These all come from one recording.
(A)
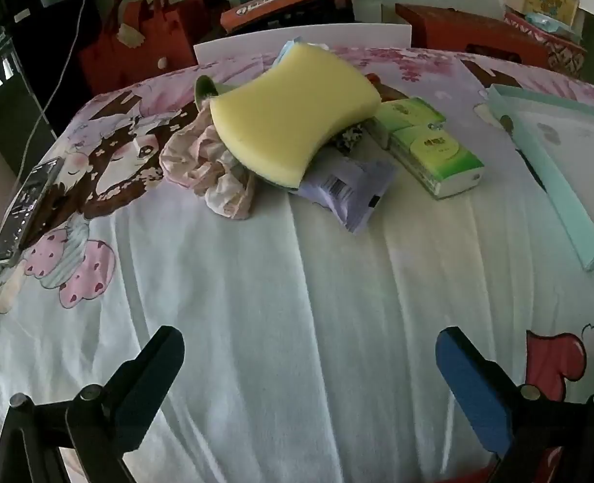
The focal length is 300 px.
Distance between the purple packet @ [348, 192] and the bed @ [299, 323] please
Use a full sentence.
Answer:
The straight-line distance between the purple packet @ [348, 192] and the bed @ [299, 323] is 80 mm.
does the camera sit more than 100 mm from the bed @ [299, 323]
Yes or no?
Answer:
Yes.
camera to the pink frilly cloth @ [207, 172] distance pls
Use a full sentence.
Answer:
The pink frilly cloth @ [207, 172] appears at a camera distance of 193 mm.
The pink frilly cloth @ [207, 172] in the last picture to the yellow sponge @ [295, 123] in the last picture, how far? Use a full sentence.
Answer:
The distance of the pink frilly cloth @ [207, 172] in the last picture from the yellow sponge @ [295, 123] in the last picture is about 70 mm.
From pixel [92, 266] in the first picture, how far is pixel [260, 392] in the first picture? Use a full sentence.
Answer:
Pixel [92, 266] in the first picture and pixel [260, 392] in the first picture are 168 mm apart.
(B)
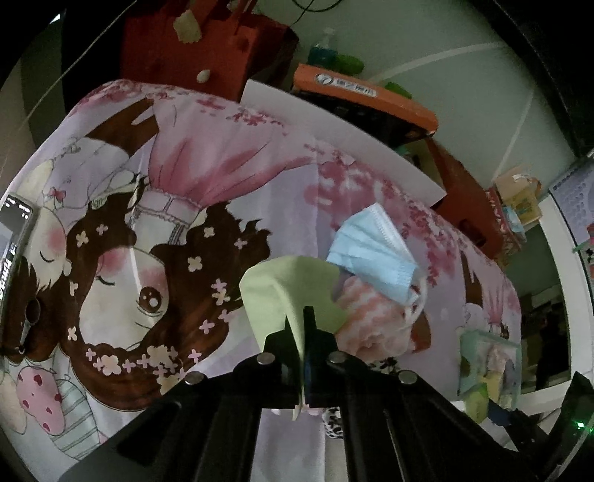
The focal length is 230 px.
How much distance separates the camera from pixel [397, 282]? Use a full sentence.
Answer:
Along the camera's viewing axis, pixel [397, 282] is 156 mm out.
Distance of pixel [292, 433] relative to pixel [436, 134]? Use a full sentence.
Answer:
The real-world distance between pixel [436, 134] and pixel [292, 433] is approximately 755 mm.
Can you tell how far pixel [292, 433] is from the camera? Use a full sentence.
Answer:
The camera is separated from pixel [292, 433] by 135 mm.
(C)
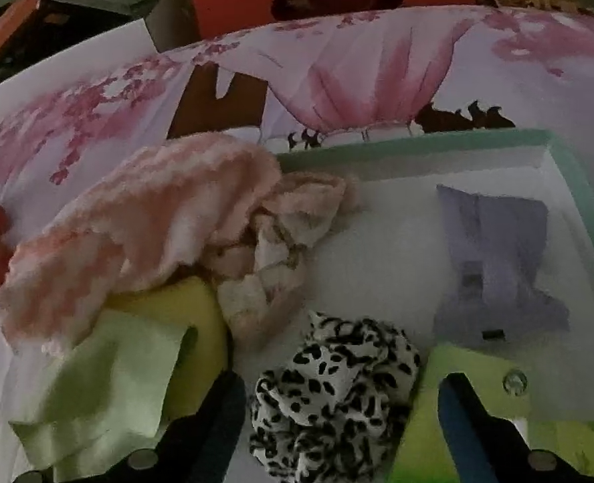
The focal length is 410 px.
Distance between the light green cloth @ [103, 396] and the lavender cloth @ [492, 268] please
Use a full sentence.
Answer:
The distance of the light green cloth @ [103, 396] from the lavender cloth @ [492, 268] is about 174 mm.
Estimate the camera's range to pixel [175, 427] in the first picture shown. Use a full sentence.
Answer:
The camera is separated from pixel [175, 427] in the first picture shown by 125 mm.
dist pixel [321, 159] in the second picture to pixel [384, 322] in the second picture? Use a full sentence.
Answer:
In the real scene, pixel [321, 159] in the second picture and pixel [384, 322] in the second picture are separated by 222 mm, point to point.
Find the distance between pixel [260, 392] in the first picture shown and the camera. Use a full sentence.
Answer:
In camera coordinates, pixel [260, 392] in the first picture shown has a depth of 133 mm.
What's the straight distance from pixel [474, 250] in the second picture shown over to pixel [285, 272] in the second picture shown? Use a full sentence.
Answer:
Between pixel [474, 250] in the second picture shown and pixel [285, 272] in the second picture shown, the distance is 481 mm.
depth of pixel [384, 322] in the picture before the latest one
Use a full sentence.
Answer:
Pixel [384, 322] in the picture before the latest one has a depth from the camera of 151 mm.
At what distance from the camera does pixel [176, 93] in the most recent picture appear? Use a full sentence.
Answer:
In camera coordinates, pixel [176, 93] in the most recent picture has a depth of 340 mm.
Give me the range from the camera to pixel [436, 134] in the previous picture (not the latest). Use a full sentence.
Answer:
Pixel [436, 134] in the previous picture (not the latest) has a depth from the camera of 517 mm.
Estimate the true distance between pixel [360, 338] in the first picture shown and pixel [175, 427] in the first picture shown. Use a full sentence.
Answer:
Between pixel [360, 338] in the first picture shown and pixel [175, 427] in the first picture shown, the distance is 109 mm.
